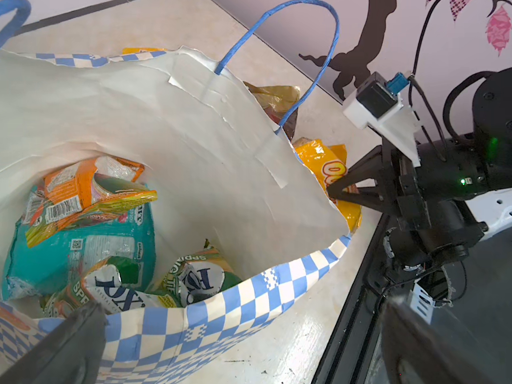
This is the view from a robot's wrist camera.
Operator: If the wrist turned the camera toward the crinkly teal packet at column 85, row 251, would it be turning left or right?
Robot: left
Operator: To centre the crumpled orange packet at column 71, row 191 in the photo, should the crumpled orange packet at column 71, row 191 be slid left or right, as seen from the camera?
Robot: right
